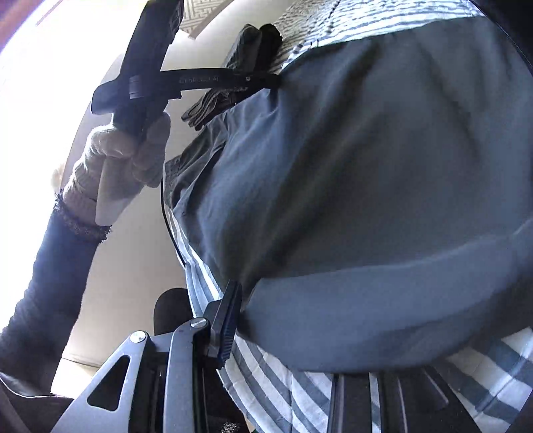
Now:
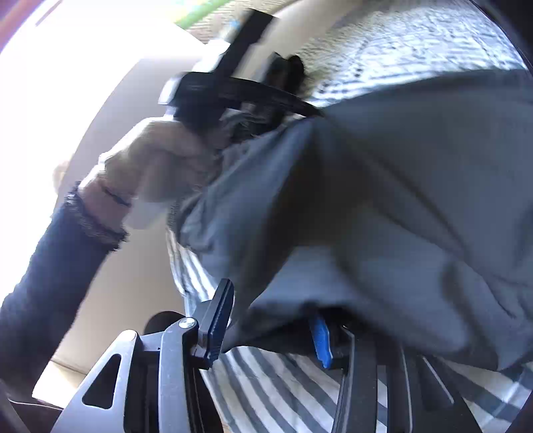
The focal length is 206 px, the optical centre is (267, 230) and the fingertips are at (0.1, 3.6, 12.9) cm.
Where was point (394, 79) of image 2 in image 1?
[363, 28]
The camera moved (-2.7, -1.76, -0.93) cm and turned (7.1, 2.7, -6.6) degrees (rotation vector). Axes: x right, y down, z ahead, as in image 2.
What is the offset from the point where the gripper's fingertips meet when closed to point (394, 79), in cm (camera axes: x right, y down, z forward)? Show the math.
In image 1: (363, 28)
Lens distortion: too large to triangulate
Depth by eye ≈ 15.2 cm
Right of the camera ≈ 14.4 cm
Down from the camera ≈ -17.2 cm
Offset = (right, down, depth) − fingertips = (14.4, -17.2, 15.2) − (0.1, 3.6, 12.9) = (14.3, -20.8, 2.3) cm
Between the fingers? no
